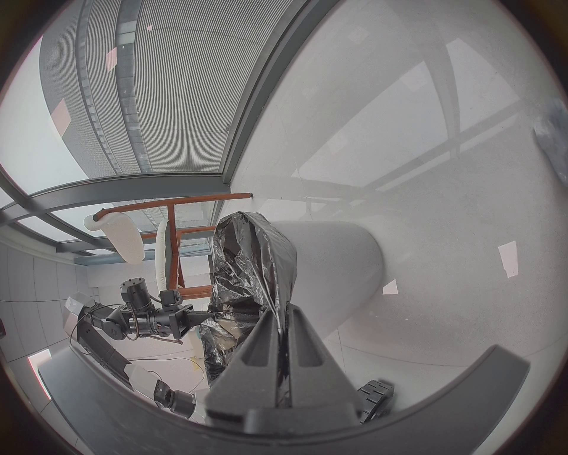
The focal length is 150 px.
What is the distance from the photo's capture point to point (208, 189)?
1003mm

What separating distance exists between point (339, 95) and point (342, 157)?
149 millimetres

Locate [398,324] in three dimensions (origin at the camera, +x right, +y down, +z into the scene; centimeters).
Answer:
(21.1, 17.6, 21.1)

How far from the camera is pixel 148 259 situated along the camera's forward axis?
7.377 feet

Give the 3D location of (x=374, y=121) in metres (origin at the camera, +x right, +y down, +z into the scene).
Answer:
(0.166, -0.194, 0.217)

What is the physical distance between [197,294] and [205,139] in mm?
827

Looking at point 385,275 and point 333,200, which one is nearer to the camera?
point 385,275

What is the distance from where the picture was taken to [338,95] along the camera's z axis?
0.870ft

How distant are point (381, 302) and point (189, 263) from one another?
3.195 m

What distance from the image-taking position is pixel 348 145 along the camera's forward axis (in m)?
0.275

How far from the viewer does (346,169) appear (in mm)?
289

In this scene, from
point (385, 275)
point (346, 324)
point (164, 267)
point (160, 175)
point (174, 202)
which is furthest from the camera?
point (160, 175)

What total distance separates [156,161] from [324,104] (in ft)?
3.254

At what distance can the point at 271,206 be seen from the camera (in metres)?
0.589

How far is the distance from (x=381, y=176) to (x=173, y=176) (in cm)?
118.2

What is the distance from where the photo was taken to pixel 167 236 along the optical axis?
52.0 centimetres

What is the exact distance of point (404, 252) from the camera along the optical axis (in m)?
0.210

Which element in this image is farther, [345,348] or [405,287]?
[345,348]

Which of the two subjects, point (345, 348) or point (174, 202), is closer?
point (345, 348)

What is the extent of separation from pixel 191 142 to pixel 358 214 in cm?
94.8

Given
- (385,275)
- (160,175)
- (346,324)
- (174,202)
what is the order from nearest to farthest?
(385,275), (346,324), (174,202), (160,175)

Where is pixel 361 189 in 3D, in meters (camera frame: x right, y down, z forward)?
(0.149, -0.074, 0.269)

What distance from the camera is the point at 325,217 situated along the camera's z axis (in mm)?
360
